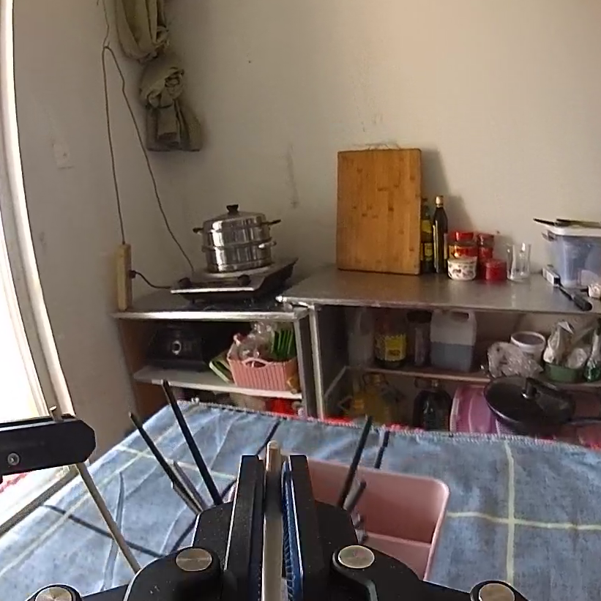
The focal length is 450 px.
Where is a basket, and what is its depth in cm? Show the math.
Location: (260, 375)
Opposite edges: (232, 376), (298, 375)
Apparent size = sqrt((298 - 232)^2 + (376 - 375)^2) = 66 px
True size ≈ 21.8 cm
Depth = focal length * true size / apparent size = 450 * 21.8 / 66 = 148.6 cm
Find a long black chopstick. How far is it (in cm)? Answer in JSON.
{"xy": [353, 481], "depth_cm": 32.3}
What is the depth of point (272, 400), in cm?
170.0
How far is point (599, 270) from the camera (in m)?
1.060
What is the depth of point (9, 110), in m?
1.086
